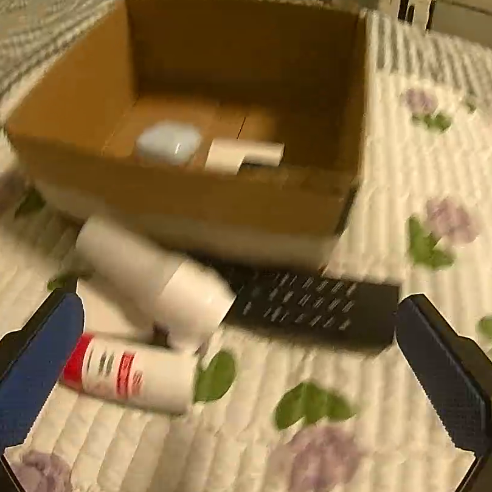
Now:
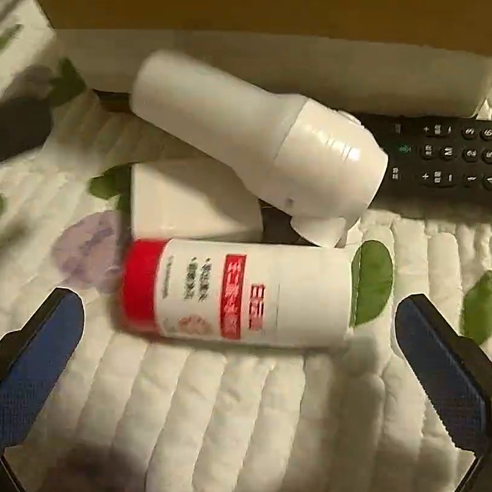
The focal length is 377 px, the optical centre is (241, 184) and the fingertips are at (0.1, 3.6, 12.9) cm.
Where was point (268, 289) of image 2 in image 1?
[144, 375]
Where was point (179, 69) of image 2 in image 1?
[106, 231]
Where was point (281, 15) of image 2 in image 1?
[173, 208]
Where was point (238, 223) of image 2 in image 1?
[138, 329]
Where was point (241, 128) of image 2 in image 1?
[139, 274]
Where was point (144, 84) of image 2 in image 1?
[83, 238]
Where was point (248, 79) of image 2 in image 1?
[154, 238]
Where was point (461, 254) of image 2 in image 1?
[289, 366]
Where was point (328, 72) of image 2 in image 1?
[210, 238]
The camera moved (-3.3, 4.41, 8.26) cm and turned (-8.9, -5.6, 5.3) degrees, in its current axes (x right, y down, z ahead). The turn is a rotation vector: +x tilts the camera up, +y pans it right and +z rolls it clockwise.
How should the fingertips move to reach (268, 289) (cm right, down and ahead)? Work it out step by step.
In image 1: (144, 375)
Lens distortion: too large to triangulate
Estimated depth ≈ 11.2 cm
Right of the camera = (x - centre x) × depth / focal length = (268 - 241) × 11.2 / 377 = 0.8 cm
Down from the camera = (y - centre y) × depth / focal length = (289 - 184) × 11.2 / 377 = 3.1 cm
From the fingertips = (right, down, depth) - fingertips = (0.8, 3.1, 11.2) - (0.1, 3.6, 12.9) = (0.7, -0.5, -1.7) cm
Between the fingers? yes
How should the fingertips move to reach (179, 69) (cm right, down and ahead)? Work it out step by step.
In image 1: (106, 231)
Lens distortion: too large to triangulate
Estimated depth ≈ 13.5 cm
Right of the camera ≈ -2.3 cm
Down from the camera ≈ -4.3 cm
From the fingertips = (right, down, depth) - fingertips = (-2.3, -4.3, 13.5) - (0.1, 3.6, 12.9) = (-2.4, -7.9, 0.6) cm
Between the fingers? no
